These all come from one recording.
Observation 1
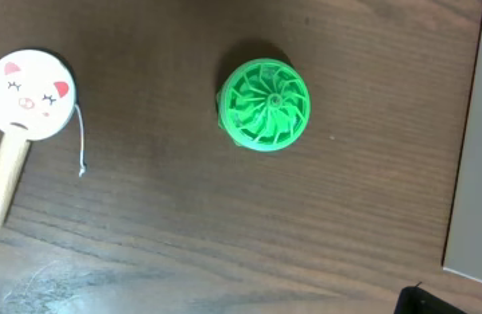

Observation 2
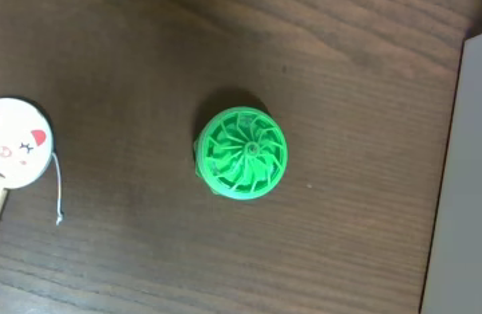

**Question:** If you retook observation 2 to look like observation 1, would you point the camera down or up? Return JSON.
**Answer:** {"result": "down"}

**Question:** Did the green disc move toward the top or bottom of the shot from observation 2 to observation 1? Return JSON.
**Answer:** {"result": "top"}

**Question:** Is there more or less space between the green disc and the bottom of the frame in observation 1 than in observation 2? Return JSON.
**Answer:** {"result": "more"}

